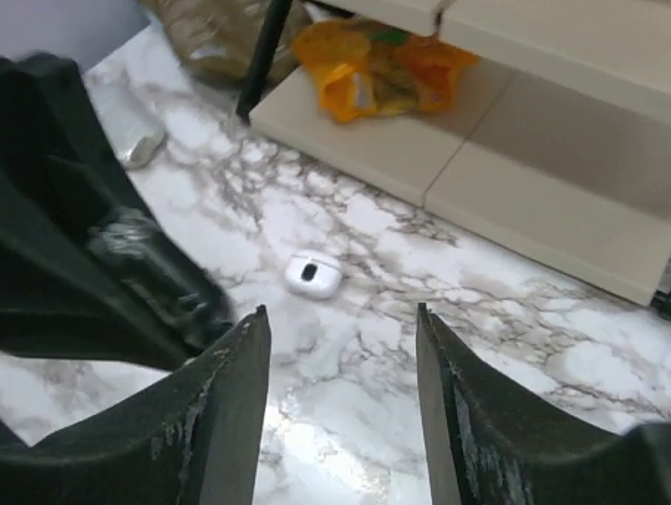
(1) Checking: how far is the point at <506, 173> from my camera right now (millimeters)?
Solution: About 584 millimeters from the camera.
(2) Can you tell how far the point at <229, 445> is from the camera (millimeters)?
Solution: Close to 108 millimeters.
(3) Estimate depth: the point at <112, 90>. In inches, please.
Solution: It's 29.0 inches away.
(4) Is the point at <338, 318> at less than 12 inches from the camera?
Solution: No
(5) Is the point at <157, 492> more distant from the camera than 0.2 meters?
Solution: No
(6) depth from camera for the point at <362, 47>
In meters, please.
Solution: 0.591 meters or so.
